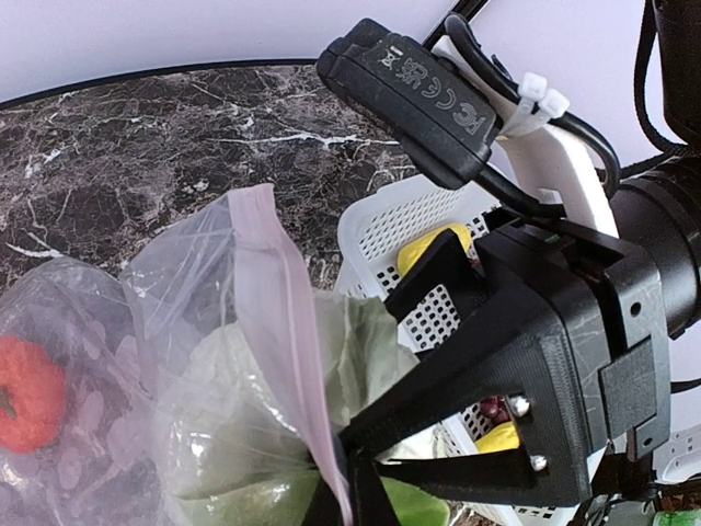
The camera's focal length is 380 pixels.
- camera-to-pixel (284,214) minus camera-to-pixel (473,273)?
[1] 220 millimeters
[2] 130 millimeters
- 1
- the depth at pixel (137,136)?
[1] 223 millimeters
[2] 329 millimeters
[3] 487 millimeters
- 2
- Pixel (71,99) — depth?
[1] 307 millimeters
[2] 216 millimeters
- 1
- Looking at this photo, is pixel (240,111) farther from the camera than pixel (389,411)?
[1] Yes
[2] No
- 1
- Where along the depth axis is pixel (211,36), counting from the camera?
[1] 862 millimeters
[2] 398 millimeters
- 2
